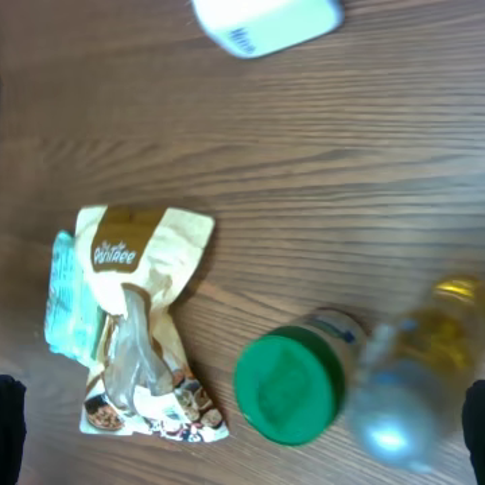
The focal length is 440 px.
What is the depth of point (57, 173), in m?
0.487
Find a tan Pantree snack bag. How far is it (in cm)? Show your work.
Pixel: (140, 247)
Edge pixels: (148, 210), (153, 433)
Size in the image = sqrt((153 - 148)^2 + (433 - 210)^2) = 223 px
Real size ≈ 19.3 cm
Distance from the camera = focal length * real size / size in the image = 440 * 19.3 / 223 = 38.1 cm
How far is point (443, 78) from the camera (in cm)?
27.7
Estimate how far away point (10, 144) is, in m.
0.534
